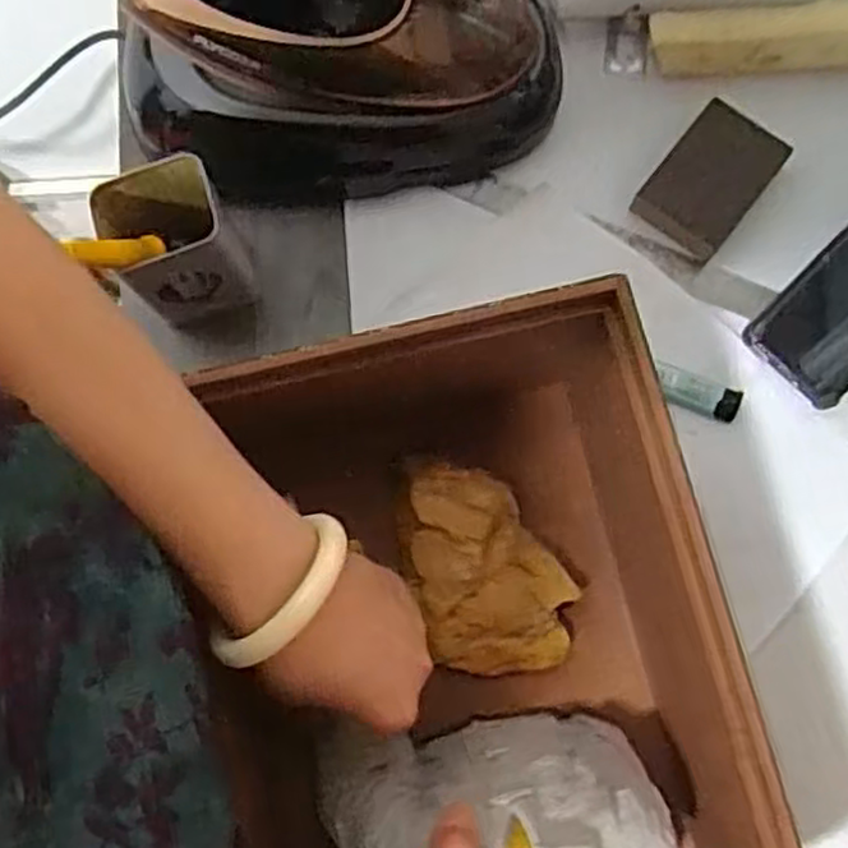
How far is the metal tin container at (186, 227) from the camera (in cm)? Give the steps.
Edge pixels: (130, 169), (205, 320)
Physical span ≈ 11.3 cm
Apparent span = √((205 − 130)² + (320 − 169)²) = 169 px
Focal length ≈ 870 px
Distance from the camera = focal length × physical span ÷ apparent span = 870 × 11.3 ÷ 169 = 58.2 cm
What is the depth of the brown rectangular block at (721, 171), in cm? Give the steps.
Edge pixels: (755, 122), (665, 237)
Physical span ≈ 10.6 cm
Apparent span = √((755 − 665)² + (237 − 122)²) = 146 px
Distance from the camera = focal length × physical span ÷ apparent span = 870 × 10.6 ÷ 146 = 63.2 cm
